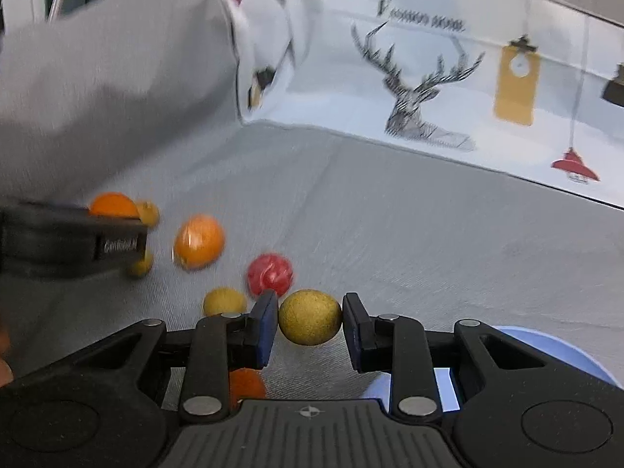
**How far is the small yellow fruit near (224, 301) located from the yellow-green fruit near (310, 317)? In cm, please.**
10.7 cm

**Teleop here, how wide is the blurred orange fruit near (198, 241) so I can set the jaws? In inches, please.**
1.7 in

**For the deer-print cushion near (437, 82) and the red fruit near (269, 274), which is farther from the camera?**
The deer-print cushion

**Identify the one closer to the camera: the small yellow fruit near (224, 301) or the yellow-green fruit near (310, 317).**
The yellow-green fruit

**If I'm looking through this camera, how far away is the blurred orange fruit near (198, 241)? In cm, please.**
25.5 cm

